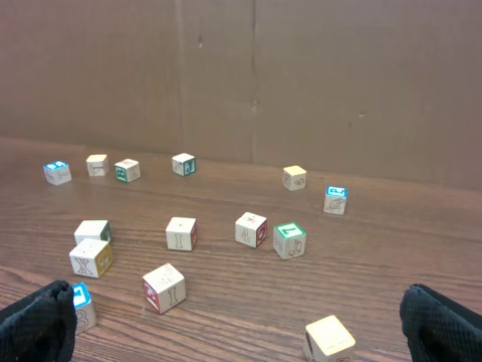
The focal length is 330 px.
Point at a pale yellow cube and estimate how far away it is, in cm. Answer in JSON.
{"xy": [330, 338], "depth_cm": 25.7}
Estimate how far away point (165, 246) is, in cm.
40.9
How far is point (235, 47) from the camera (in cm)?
56.4
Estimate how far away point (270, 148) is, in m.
0.627
